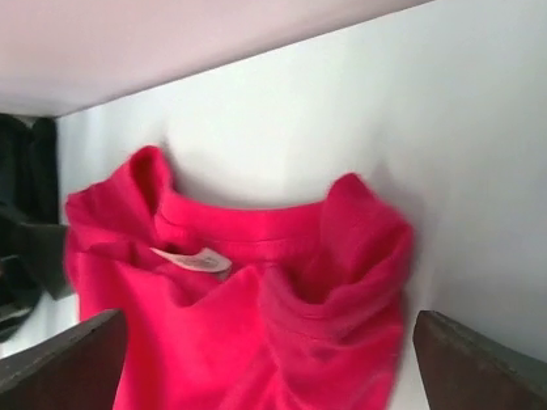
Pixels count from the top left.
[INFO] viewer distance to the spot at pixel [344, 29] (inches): 7.1
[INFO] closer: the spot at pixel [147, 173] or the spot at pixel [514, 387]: spot at pixel [514, 387]
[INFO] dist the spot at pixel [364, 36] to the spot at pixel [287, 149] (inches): 2.0
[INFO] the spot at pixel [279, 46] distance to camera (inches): 8.4
